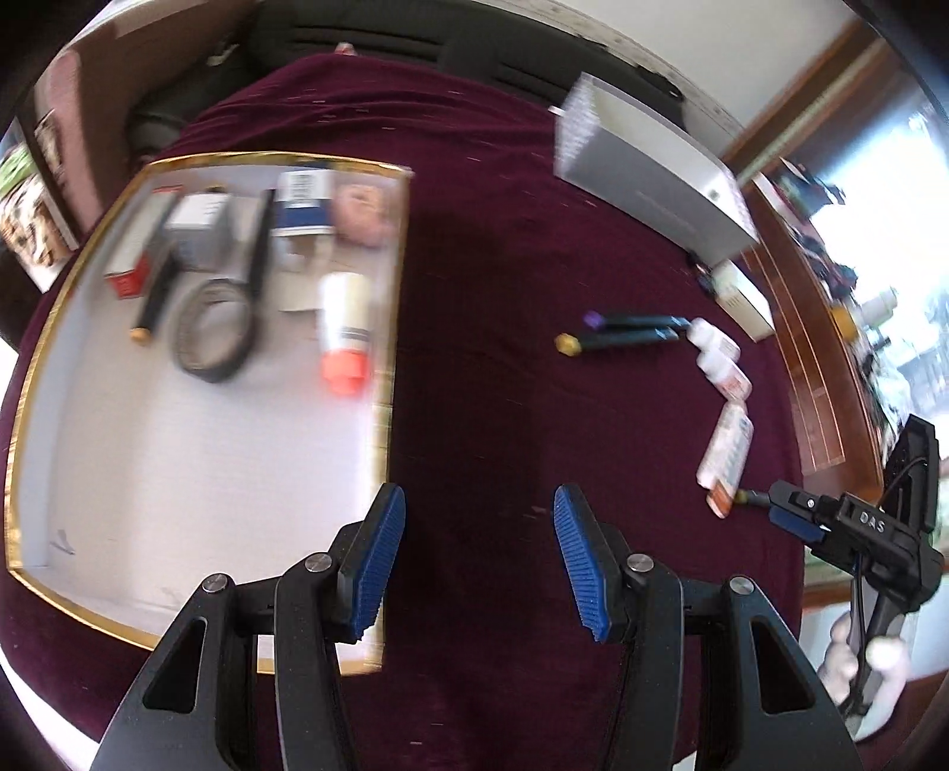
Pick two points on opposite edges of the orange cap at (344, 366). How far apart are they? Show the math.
Physical span ≈ 2.5 cm
Edges: (344, 349), (344, 395)
Apparent span = 395 - 349 = 46 px
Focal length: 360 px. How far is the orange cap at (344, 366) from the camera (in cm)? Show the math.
Distance from the camera = focal length · physical span / apparent span = 360 · 2.5 / 46 = 19.6 cm
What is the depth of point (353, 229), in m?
0.21
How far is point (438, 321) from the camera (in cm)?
23.5
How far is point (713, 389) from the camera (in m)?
0.33
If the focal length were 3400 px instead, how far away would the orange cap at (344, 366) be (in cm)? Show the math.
Distance from the camera = focal length · physical span / apparent span = 3400 · 2.5 / 46 = 184.8 cm
